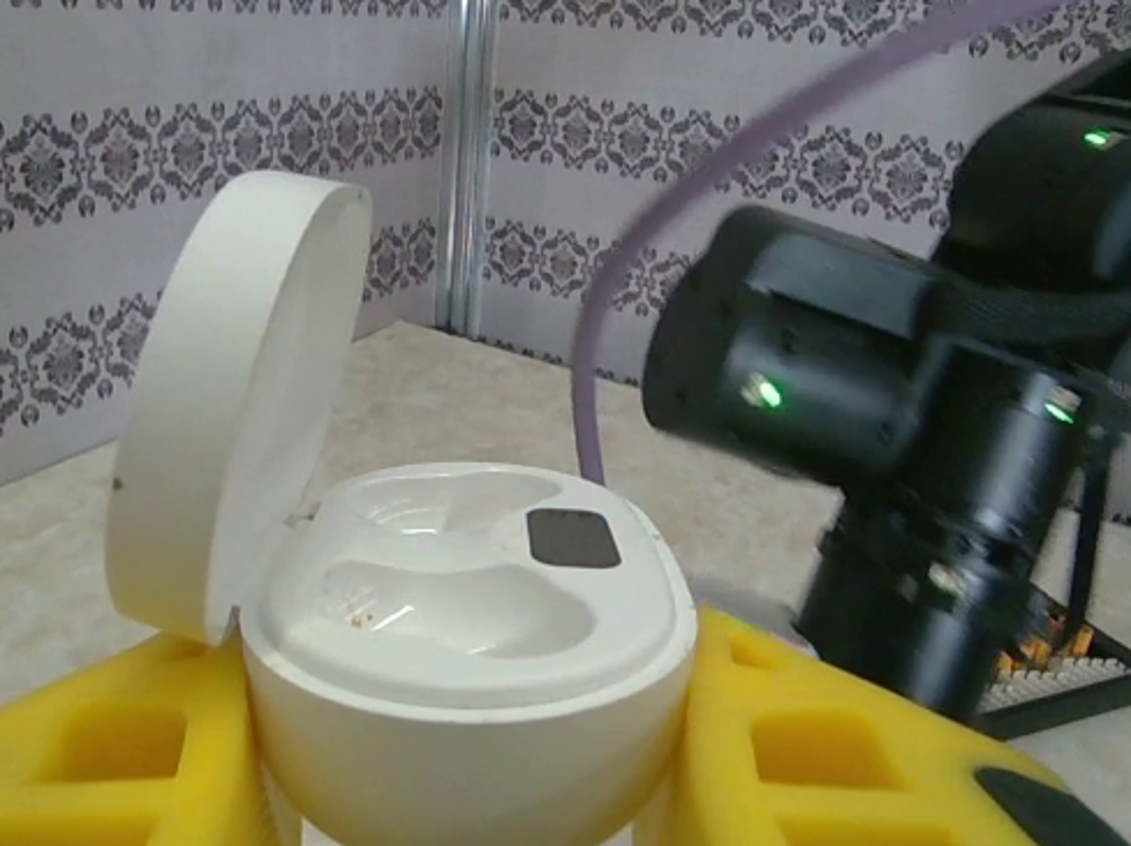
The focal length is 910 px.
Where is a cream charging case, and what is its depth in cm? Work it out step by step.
Position in the image: (470, 629)
Edges: (159, 305), (615, 831)
Size in pixels = sqrt((615 - 159)^2 + (831 - 305)^2) = 696 px
Physical size: about 5.3 cm
Depth = focal length * physical size / size in pixels = 910 * 5.3 / 696 = 6.9 cm
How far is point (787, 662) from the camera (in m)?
0.077
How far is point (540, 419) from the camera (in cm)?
74.7
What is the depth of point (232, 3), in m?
0.673
